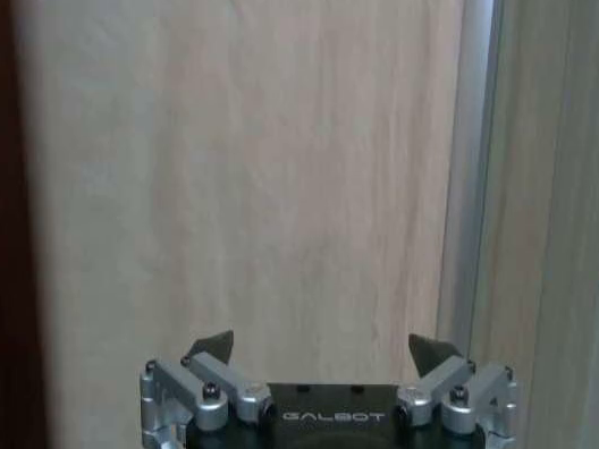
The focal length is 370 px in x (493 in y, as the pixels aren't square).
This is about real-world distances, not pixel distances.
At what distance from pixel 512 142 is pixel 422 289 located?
0.202 metres

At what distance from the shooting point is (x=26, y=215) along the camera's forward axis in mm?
262

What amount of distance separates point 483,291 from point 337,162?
0.970ft

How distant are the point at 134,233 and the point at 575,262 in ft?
1.682

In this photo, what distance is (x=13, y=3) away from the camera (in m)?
0.244

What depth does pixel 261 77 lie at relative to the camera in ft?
1.194

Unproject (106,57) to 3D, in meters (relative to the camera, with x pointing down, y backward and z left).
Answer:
(-0.099, -0.289, 0.152)

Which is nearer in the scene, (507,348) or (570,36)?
(570,36)

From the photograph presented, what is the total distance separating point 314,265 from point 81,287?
0.775 feet

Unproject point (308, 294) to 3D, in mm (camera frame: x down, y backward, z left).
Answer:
(61, -431, -10)

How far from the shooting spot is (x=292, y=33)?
37.7cm

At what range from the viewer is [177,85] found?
0.321m

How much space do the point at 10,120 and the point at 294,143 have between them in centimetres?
24.0

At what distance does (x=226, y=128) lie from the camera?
350 mm

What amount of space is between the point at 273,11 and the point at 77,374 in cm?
30.2

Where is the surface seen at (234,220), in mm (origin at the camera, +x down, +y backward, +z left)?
(-3, -367, 65)

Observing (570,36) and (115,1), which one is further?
(570,36)

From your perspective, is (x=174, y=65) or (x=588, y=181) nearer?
(x=174, y=65)

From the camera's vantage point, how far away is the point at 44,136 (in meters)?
0.269

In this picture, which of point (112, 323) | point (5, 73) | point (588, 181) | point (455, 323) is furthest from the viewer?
point (455, 323)

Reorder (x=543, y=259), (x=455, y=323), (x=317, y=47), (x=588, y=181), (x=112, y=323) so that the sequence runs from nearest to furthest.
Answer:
(x=112, y=323), (x=317, y=47), (x=588, y=181), (x=543, y=259), (x=455, y=323)

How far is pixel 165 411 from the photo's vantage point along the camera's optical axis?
0.153 m

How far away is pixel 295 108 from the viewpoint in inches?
15.37
